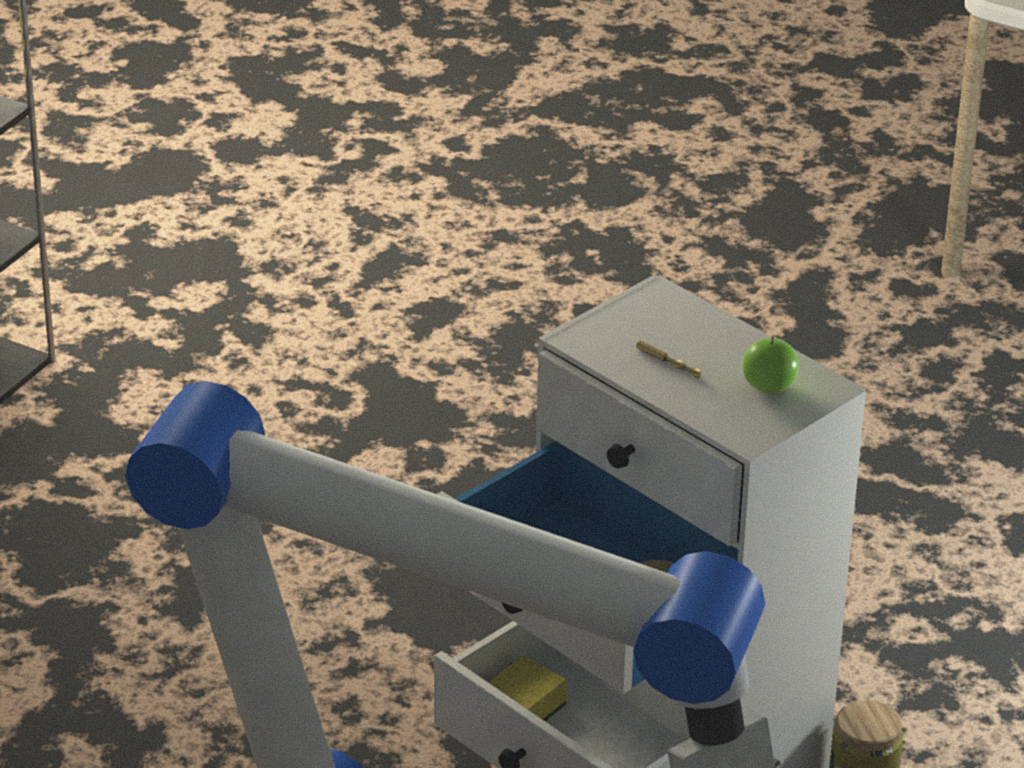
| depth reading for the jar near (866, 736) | 3.61m |
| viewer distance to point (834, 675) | 3.63m |
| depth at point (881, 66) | 5.16m |
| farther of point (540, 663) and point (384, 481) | point (540, 663) |
